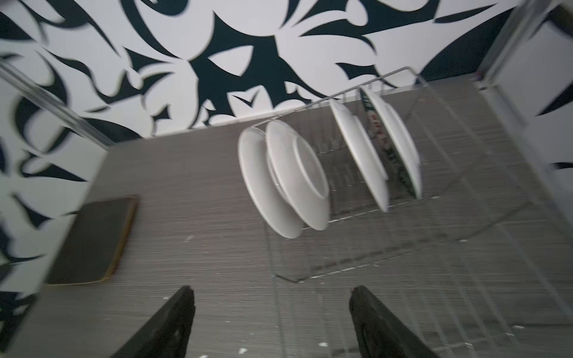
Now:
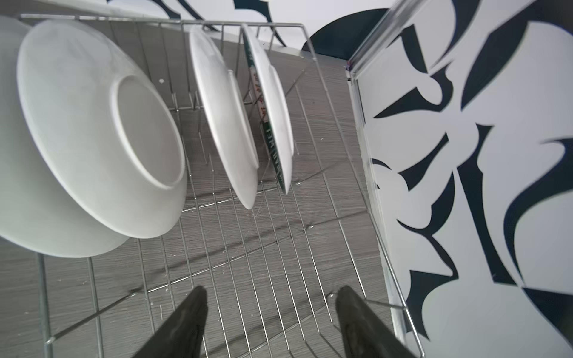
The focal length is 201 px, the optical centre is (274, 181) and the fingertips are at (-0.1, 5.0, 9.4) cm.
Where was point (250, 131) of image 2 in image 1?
[376, 153]
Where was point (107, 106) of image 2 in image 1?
[293, 154]
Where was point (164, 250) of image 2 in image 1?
[318, 253]
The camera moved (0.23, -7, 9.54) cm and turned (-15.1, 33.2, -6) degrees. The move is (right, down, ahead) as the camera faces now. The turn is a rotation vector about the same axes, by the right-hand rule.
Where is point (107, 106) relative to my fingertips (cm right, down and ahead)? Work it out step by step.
Match in image 1: (293, 154)
Lens distortion: small
Corrected for the turn = (293, 154) rotated by (15.1, -33.2, 6) degrees = (171, 83)
Shift in x = 171 − 107 = 64 px
Pixels from centre = 171 − 274 = -103 px
Depth = (focal length × move right − pixels from centre × move ahead) ÷ shift = (201 × 0.23 − (-103) × 9.54) ÷ 64 = (46.23 − (-982.62)) ÷ 64 = 1028.85 ÷ 64 = 16.1 cm
Right of the camera ≈ -13.3 cm
Down from the camera ≈ -5.7 cm
Offset = (right, down, depth) − fingertips = (-13.3, -5.7, 16.1) − (-0.1, 5.0, 9.4) = (-13.2, -10.7, 6.7) cm
If I closed now, would that point be between the fingertips? no
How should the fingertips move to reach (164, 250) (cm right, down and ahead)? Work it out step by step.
Match in image 1: (318, 253)
Lens distortion: small
Corrected for the turn = (318, 253) rotated by (15.1, -33.2, 6) degrees = (193, 196)
Shift in y = 196 − 250 = -54 px
Pixels from centre = 196 − 181 = 15 px
Depth = (focal length × move down − pixels from centre × move ahead) ÷ shift = (201 × (-7) − 15 × 9.54) ÷ (-54) = (-1407 − 143.1) ÷ (-54) = -1550.1 ÷ (-54) = 28.7 cm
Right of the camera ≈ -15.6 cm
Down from the camera ≈ 9.2 cm
Offset = (right, down, depth) − fingertips = (-15.6, 9.2, 28.7) − (-0.1, 5.0, 9.4) = (-15.5, 4.2, 19.3) cm
If I closed now, would that point be between the fingertips? no
